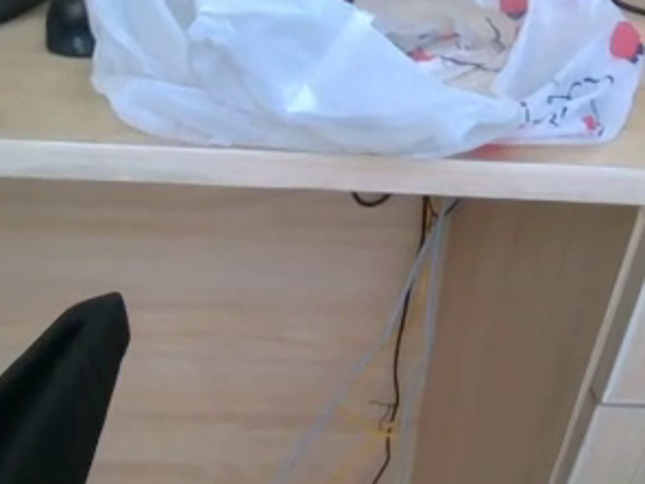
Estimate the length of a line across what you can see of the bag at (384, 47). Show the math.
Actual size ≈ 28.8 cm
Edge pixels: (96, 47), (641, 47)
Size in the image = 641 − 96 = 545 px
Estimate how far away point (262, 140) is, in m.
0.317
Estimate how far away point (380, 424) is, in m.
1.044
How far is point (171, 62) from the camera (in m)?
0.316
